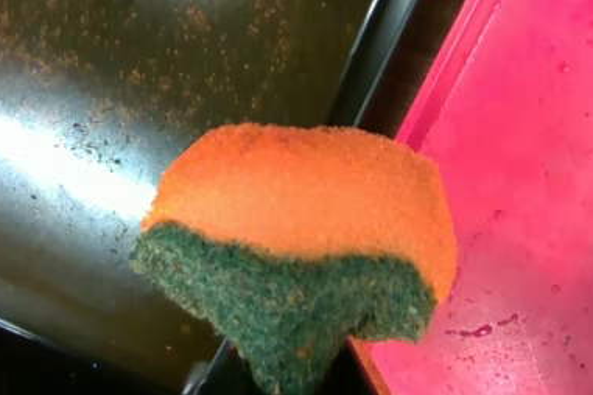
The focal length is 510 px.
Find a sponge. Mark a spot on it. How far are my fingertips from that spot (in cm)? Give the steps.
Where the fingertips would meet: pixel (285, 333), depth: about 9.5 cm
Sponge: pixel (298, 241), depth: about 6.8 cm
Ahead = object depth - fingertip depth = 6.8 - 9.5 = -2.7 cm
Right of the fingertips: about 0.2 cm
Down from the fingertips: about -2.2 cm
Straight-line distance = sqrt(ahead^2 + right^2 + down^2) = sqrt((-2.7)^2 + 0.2^2 + (-2.2)^2) = 3.5 cm
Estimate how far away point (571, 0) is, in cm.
18.2
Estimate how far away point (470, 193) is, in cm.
20.9
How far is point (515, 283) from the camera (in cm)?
21.9
